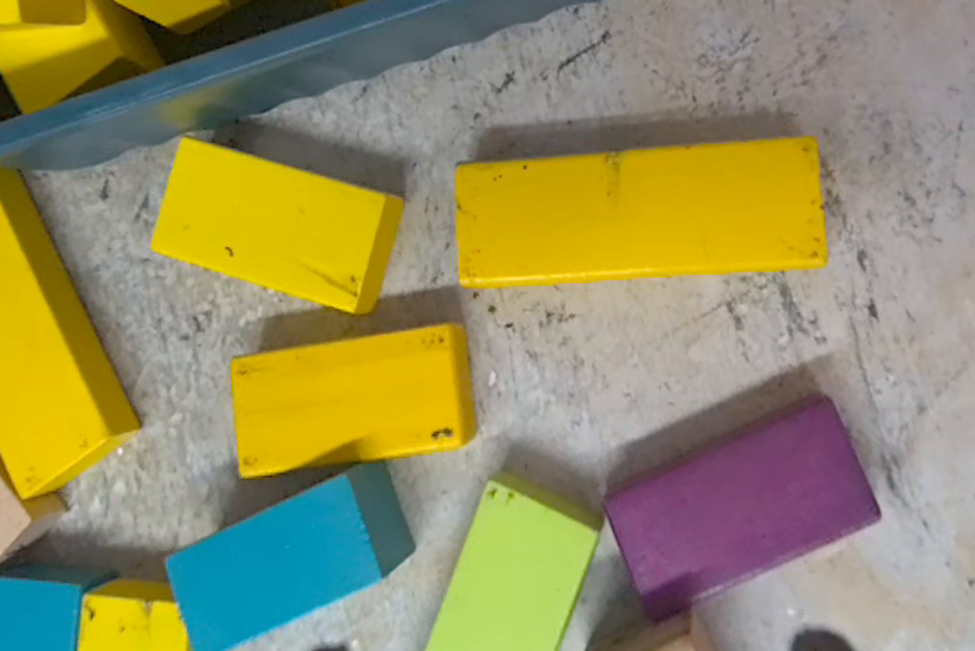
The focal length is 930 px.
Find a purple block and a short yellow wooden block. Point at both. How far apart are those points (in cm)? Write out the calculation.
Purple block: at (764, 494), depth: about 21.7 cm
Short yellow wooden block: at (6, 297), depth: about 25.0 cm
Difference in the image plane: about 20.1 cm
Depth difference = 25.0 - 21.7 = 3.3 cm
Distance = sqrt(difference in the image plane^2 + depth difference^2) = sqrt(20.1^2 + 3.3^2) = 20.4 cm
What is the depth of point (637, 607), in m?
0.231
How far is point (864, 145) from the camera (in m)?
0.239
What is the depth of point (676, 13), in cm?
25.0
